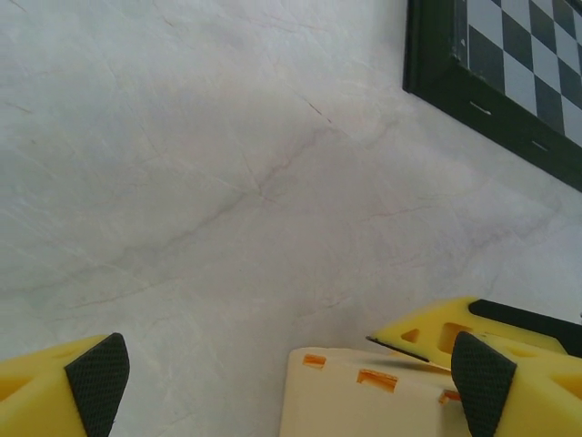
Need depth of the spot at (462, 388) from the camera. Use mm.

about 88 millimetres

How far away does the spot at (356, 71) sit from the point where this was shot, in mm?

about 241 millimetres

The paper box at (364, 401) from the spot at (356, 71), distance, in mm?

about 203 millimetres

The paper box at (364, 401) or the spot at (128, 257): which one is farther away from the camera?

the spot at (128, 257)

Does the spot at (316, 27) fall at a range of less than 540 millimetres from the camera? Answer yes or no.

yes

